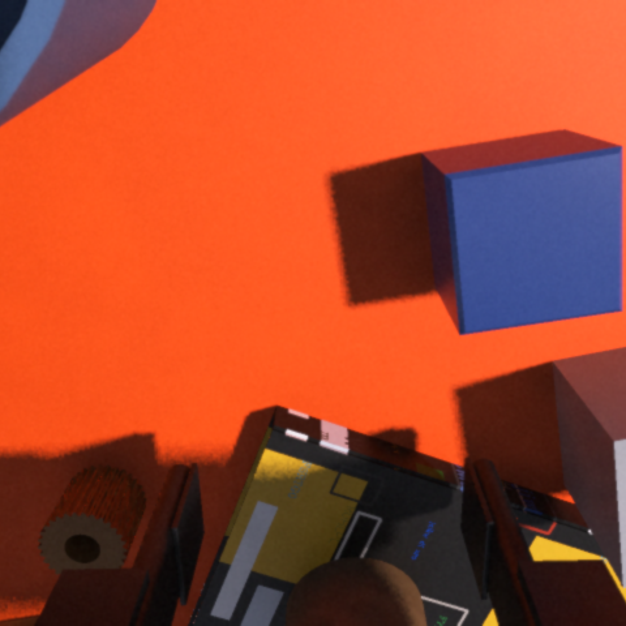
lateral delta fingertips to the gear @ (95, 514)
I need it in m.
left 0.061
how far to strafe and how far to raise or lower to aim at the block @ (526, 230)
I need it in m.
right 0.038, then up 0.071
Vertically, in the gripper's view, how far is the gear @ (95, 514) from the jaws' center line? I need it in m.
down 0.007
